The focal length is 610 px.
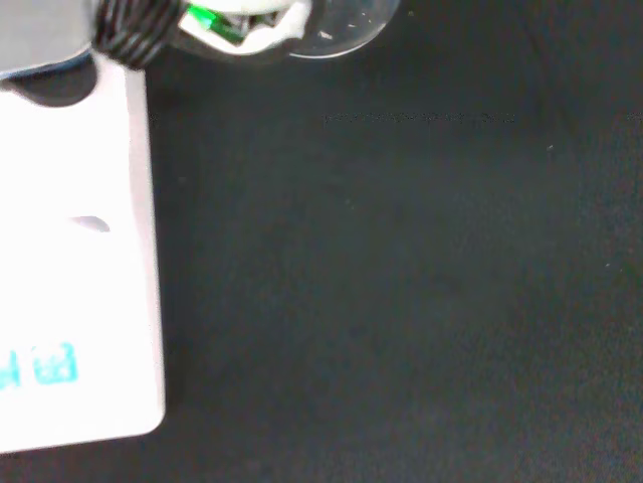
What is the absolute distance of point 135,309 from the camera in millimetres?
196

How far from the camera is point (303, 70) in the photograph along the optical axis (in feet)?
0.911

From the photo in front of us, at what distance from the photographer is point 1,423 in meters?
0.187

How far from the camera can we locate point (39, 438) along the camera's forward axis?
0.622 feet

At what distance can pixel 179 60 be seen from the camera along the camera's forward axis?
0.270 meters

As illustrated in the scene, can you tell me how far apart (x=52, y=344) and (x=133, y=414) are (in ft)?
0.108

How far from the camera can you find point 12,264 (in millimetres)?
188

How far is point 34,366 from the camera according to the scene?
189mm

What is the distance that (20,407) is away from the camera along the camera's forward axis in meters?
0.188

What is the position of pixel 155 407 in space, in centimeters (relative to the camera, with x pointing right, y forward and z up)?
(-5.4, 19.8, -5.3)

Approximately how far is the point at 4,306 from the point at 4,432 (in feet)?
0.125

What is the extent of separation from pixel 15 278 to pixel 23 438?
0.049 metres

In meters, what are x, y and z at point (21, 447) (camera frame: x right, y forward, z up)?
(-0.092, 0.189, -0.063)

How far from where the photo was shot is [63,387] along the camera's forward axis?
0.191m

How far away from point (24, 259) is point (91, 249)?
0.020 m

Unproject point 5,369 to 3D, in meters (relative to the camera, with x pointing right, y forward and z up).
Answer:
(-0.096, 0.187, -0.039)

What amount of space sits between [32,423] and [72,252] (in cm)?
5.3

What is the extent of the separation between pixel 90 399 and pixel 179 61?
0.491 feet
